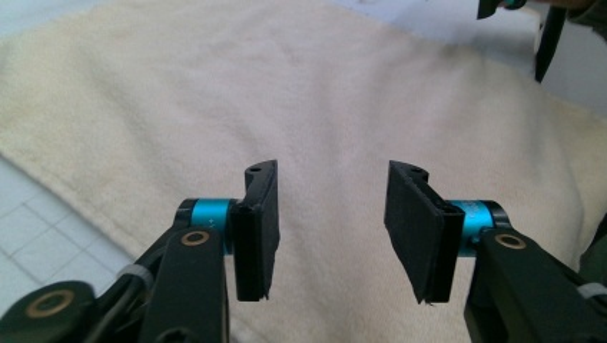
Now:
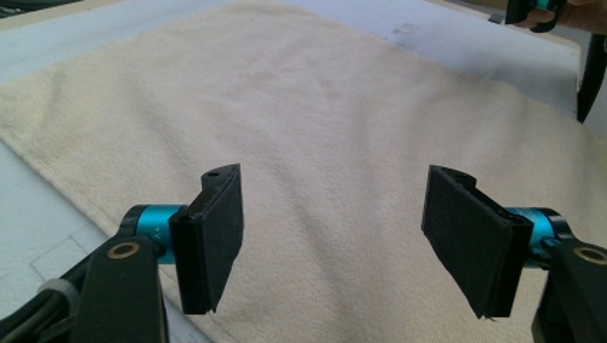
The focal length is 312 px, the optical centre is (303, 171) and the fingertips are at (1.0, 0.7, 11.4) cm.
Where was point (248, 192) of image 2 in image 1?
[209, 153]
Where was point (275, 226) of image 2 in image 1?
[236, 183]
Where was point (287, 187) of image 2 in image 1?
[248, 147]
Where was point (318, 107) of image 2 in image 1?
[280, 73]
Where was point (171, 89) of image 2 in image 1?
[128, 59]
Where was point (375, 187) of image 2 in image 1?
[337, 144]
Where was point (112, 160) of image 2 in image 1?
[67, 129]
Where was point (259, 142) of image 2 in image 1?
[221, 106]
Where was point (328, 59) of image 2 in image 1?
[291, 28]
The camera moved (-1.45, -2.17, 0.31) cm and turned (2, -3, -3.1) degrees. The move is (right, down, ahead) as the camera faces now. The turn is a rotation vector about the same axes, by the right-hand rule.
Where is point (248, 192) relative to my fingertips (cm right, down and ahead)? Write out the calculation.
Match in image 1: (209, 153)
Lens distortion: small
Corrected for the turn = (209, 153) rotated by (-2, 3, 3.1) degrees = (227, 160)
Disparity in y = 160 - 192 = -32 px
Pixels from centre = 160 - 171 = -11 px
Depth = (focal length * move down - pixels from centre * move ahead) / disparity = (312 * (-2.17) - (-11) * 0.31) / (-32) = (-677.04 - (-3.41)) / (-32) = -673.63 / (-32) = 21.1 cm
Right of the camera = (x - centre x) * depth / focal length = (248 - 303) * 21.1 / 312 = -3.7 cm
Down from the camera = (y - centre y) * depth / focal length = (192 - 171) * 21.1 / 312 = 1.4 cm
Offset = (right, down, depth) - fingertips = (-3.7, 1.4, 21.1) - (1.0, 0.7, 11.4) = (-4.7, 0.7, 9.7) cm
Would the fingertips close on that exact spot? no
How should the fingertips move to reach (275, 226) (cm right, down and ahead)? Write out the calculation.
Match in image 1: (236, 183)
Lens distortion: small
Corrected for the turn = (236, 183) rotated by (-2, 3, 3.1) degrees = (252, 191)
Disparity in y = 191 - 226 = -35 px
Pixels from centre = 191 - 171 = 20 px
Depth = (focal length * move down - pixels from centre * move ahead) / disparity = (312 * (-2.17) - 20 * 0.31) / (-35) = (-677.04 - 6.2) / (-35) = -683.24 / (-35) = 19.5 cm
Right of the camera = (x - centre x) * depth / focal length = (275 - 303) * 19.5 / 312 = -1.8 cm
Down from the camera = (y - centre y) * depth / focal length = (226 - 171) * 19.5 / 312 = 3.4 cm
Offset = (right, down, depth) - fingertips = (-1.8, 3.4, 19.5) - (1.0, 0.7, 11.4) = (-2.8, 2.7, 8.1) cm
Would the fingertips close on that exact spot? no
